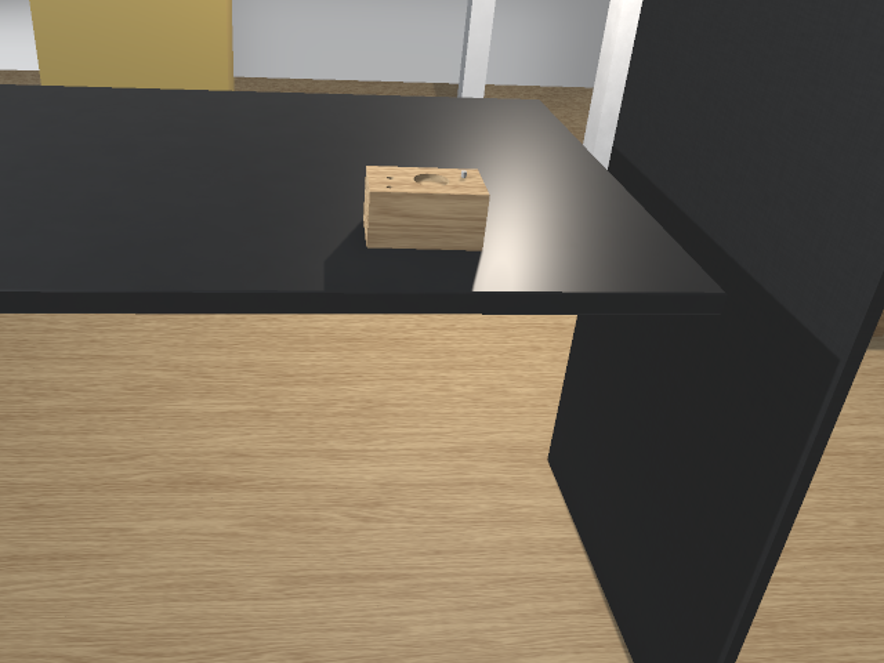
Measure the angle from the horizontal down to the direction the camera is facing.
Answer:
30 deg
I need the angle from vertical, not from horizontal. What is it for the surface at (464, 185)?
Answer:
90 deg
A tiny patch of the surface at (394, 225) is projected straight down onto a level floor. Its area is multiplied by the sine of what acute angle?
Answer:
0 deg
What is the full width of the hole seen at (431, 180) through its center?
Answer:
2 inches
